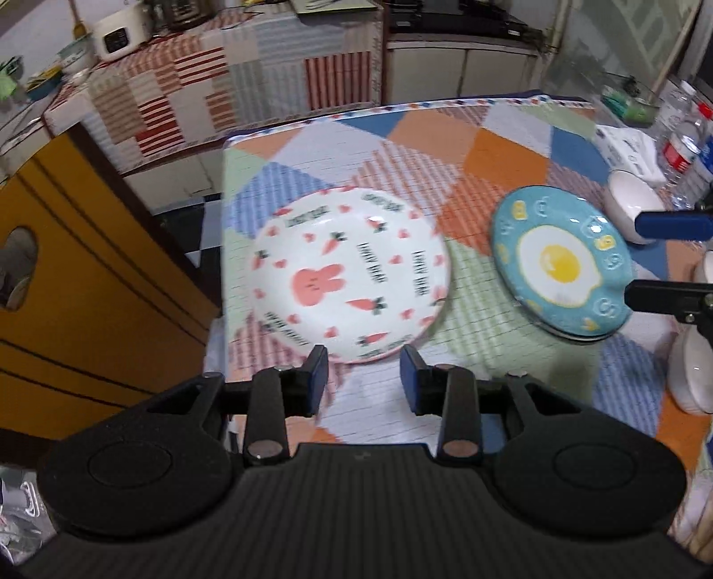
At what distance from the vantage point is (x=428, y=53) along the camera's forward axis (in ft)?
3.56

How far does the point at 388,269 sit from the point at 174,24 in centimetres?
132.0

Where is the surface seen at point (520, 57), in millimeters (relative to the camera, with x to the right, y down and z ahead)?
(725, -989, 1138)

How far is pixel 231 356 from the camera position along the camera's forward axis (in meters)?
0.31

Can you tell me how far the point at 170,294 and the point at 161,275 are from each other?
0.124 ft

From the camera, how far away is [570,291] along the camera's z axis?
1.022 ft

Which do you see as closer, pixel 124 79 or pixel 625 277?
pixel 625 277

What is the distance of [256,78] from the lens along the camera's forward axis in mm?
1004

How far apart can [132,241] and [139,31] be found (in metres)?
1.09

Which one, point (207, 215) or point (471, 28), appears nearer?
point (471, 28)

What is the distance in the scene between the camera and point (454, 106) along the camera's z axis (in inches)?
20.61

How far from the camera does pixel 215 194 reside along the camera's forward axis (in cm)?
142.2

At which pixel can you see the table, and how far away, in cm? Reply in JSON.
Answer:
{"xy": [504, 147], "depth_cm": 46.6}

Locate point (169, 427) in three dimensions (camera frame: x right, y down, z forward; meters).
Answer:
(-0.044, 0.035, 0.061)

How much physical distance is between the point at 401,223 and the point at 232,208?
21.9cm

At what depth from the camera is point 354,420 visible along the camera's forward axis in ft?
0.91

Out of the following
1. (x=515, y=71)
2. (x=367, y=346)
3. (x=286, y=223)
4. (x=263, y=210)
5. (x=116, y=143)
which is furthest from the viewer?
(x=515, y=71)

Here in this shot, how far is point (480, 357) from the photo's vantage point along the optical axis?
0.30 metres
